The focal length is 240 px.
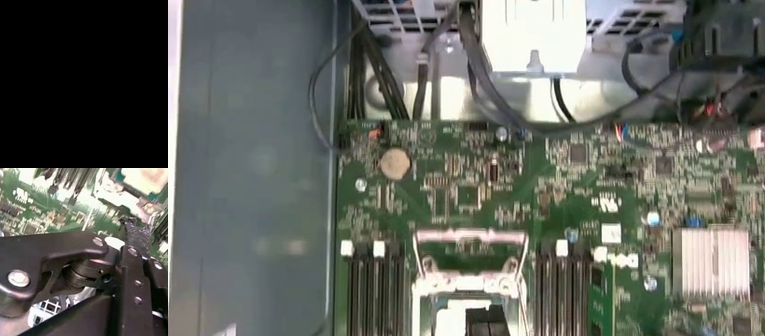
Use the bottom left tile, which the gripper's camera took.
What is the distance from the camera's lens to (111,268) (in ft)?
0.37

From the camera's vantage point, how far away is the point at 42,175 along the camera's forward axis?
0.694 ft

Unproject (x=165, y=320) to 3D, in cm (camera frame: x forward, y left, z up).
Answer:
(8.8, -3.2, -2.7)

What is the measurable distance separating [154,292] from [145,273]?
0.053ft

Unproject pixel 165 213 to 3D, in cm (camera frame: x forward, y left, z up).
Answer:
(23.2, -8.4, 3.9)

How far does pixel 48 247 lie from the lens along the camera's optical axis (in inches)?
3.71

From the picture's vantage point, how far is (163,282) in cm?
11.0

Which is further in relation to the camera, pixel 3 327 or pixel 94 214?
pixel 94 214

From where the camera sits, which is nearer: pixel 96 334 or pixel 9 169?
pixel 96 334

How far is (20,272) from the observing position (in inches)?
2.98

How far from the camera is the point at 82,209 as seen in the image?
0.24 meters

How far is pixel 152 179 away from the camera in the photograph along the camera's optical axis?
0.21 metres

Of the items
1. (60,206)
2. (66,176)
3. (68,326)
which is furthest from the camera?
(60,206)

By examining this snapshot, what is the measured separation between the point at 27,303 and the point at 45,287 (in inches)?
1.12

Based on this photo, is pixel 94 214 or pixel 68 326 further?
pixel 94 214

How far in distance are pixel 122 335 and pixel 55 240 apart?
5.2 cm

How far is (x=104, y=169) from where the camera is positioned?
21.6 cm

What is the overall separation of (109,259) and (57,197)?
0.12m

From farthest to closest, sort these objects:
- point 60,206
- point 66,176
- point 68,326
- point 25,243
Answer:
point 60,206
point 66,176
point 25,243
point 68,326

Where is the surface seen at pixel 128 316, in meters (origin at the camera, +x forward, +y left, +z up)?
(0.071, -0.014, -0.020)

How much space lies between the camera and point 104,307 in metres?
0.08

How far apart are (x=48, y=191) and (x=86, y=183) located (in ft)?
0.12

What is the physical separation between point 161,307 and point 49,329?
0.170ft
